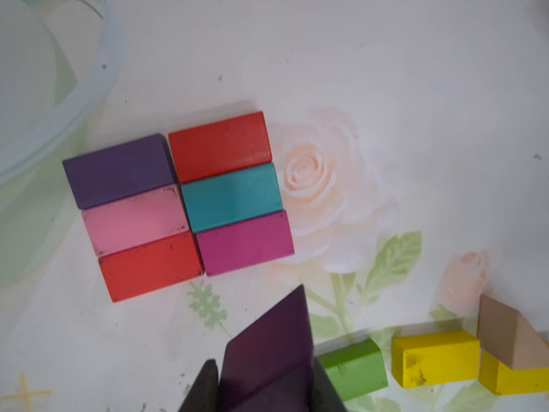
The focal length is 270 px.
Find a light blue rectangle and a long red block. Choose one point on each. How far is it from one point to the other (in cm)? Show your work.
Light blue rectangle: at (233, 197), depth ≈ 17.6 cm
Long red block: at (222, 147), depth ≈ 17.2 cm
Difference in the image plane ≈ 3.0 cm
Depth difference = 17.6 − 17.2 = 0.4 cm
Straight-line distance = √(difference in the image plane² + depth difference²) = √(3.0² + 0.4²) = 3.0 cm
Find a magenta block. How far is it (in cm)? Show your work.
Location: (249, 242)
Edge pixels: (201, 255), (290, 232)
Apparent span = √((290 − 201)² + (255 − 232)²) = 92 px
True span ≈ 6.1 cm
Distance from the camera = focal length × true span ÷ apparent span = 270 × 6.1 ÷ 92 = 17.9 cm
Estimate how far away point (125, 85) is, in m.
0.17
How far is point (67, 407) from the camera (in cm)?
19.6
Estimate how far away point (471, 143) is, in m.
0.20
